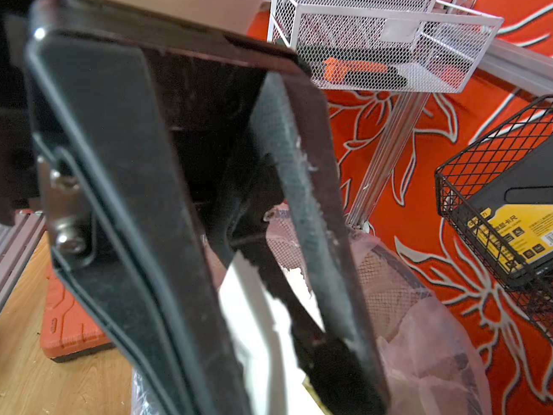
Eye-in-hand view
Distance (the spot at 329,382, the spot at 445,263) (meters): 0.528
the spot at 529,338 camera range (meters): 0.399
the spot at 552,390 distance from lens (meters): 0.375
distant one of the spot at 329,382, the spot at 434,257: spot at 434,257
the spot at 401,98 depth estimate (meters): 0.583
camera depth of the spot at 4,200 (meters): 0.068
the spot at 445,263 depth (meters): 0.521
